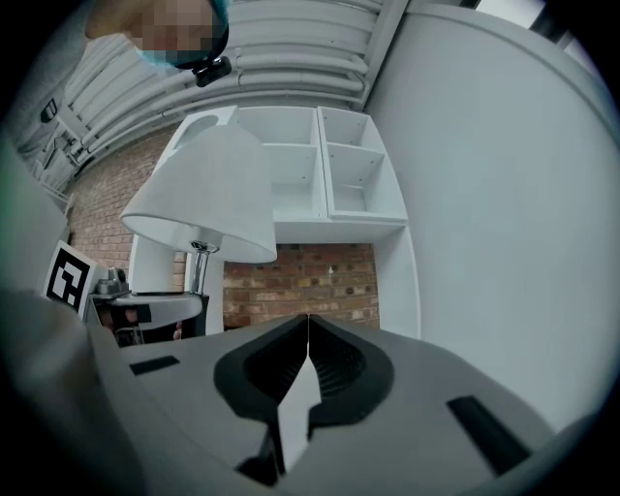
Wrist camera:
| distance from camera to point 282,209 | 67.2cm. |
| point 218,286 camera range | 49.6cm. |
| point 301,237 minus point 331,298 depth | -9.6cm. |
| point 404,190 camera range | 82.3cm. |
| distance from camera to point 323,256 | 70.6cm. |
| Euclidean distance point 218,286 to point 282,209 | 43.1cm. |
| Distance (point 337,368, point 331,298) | 62.3cm. |
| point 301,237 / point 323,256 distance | 18.7cm. |
